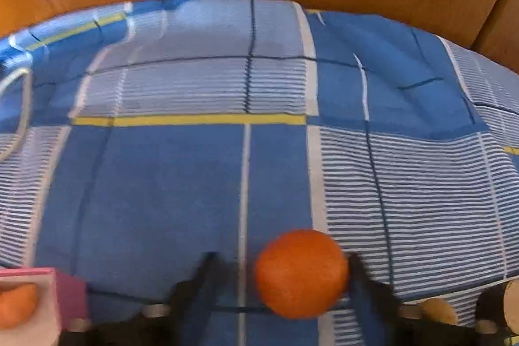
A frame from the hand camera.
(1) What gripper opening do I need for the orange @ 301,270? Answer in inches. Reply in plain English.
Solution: I'd say 1.5 in.
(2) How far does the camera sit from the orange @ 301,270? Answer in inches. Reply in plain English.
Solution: I'd estimate 3.9 in.
